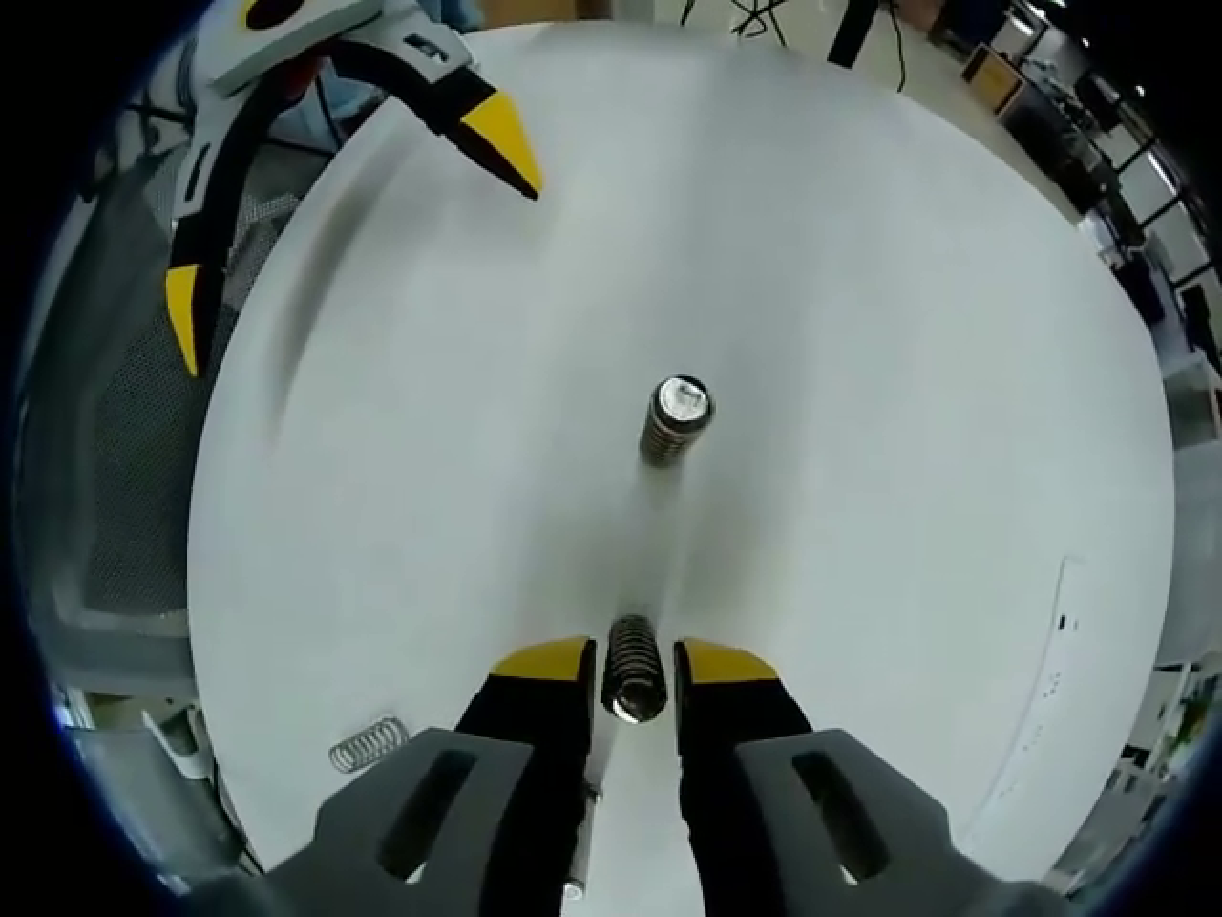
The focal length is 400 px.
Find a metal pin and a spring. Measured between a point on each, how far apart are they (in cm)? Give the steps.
Metal pin: at (680, 402), depth: about 8.8 cm
Spring: at (634, 679), depth: about 9.1 cm
Difference across the image: about 6.8 cm
Depth difference = 9.1 - 8.8 = 0.3 cm
Straight-line distance = sqrt(difference across the image^2 + depth difference^2) = sqrt(6.8^2 + 0.3^2) = 6.8 cm
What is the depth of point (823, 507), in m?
0.14
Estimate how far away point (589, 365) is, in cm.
15.0
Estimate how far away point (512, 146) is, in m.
0.11
